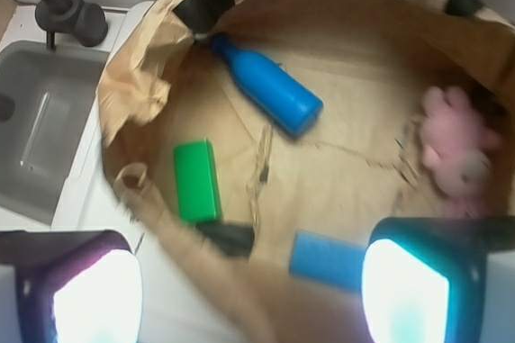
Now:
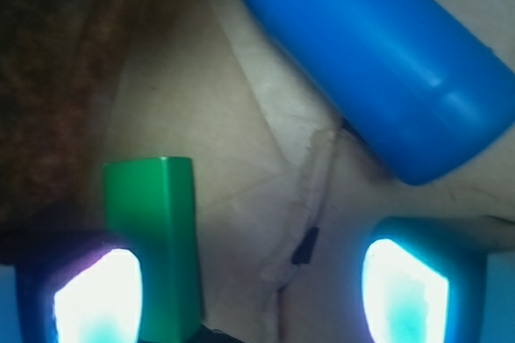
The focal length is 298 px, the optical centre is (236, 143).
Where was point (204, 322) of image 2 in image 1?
[222, 218]
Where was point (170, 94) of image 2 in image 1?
[200, 118]
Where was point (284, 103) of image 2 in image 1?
[251, 117]
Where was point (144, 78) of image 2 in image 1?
[187, 111]
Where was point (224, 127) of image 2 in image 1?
[226, 129]
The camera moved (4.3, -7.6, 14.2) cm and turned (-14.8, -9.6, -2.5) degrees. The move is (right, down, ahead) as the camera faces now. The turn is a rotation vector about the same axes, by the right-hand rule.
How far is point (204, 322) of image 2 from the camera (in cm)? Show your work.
Same point in image 1: (222, 218)
Lens distortion: too large to triangulate
Depth by eye ≈ 11.9 cm
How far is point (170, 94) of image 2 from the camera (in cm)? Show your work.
Same point in image 1: (200, 118)
Lens distortion: small
Without the rotation = (200, 118) rotated by (14.8, 9.6, 2.5) degrees = (253, 37)
Parallax in x = 253 - 170 = 83 px
Pixels from centre = 253 - 236 = 17 px
Depth = (focal length * move right - pixels from centre * move ahead) / parallax = (298 * 4.3 - 17 * 14.2) / 83 = (1281.4 - 241.4) / 83 = 1040 / 83 = 12.5 cm
